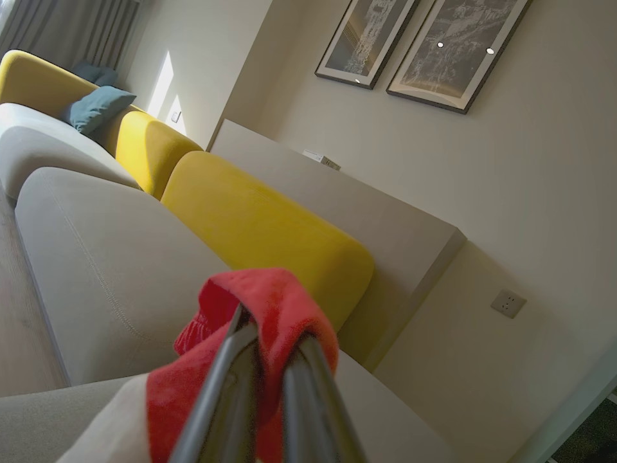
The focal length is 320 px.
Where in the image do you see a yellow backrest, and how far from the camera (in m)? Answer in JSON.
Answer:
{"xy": [256, 226], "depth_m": 1.096}

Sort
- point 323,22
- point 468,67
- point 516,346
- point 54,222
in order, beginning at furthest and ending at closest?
1. point 323,22
2. point 468,67
3. point 516,346
4. point 54,222

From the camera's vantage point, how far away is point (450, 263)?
1206 millimetres

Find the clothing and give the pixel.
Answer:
(276,302)

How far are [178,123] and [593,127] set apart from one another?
6.455ft

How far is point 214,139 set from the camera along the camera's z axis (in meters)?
1.719

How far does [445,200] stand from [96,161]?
1536mm

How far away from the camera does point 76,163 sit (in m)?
1.255

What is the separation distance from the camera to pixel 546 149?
3.703ft

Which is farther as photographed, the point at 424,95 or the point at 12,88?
the point at 12,88

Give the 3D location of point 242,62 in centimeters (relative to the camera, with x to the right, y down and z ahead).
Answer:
(-36.1, -93.1, 169.0)

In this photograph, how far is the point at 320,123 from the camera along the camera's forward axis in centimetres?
164.8

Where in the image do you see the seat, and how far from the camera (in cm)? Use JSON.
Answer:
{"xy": [102, 277], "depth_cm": 68.3}

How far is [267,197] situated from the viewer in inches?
44.83

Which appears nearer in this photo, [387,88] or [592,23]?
[592,23]

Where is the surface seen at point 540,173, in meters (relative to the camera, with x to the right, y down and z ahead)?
(0.768, -0.194, 1.129)

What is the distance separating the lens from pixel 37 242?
866 millimetres

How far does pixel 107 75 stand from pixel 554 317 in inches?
121.90

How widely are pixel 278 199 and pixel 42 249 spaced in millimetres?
759

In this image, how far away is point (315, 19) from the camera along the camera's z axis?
179.1 cm
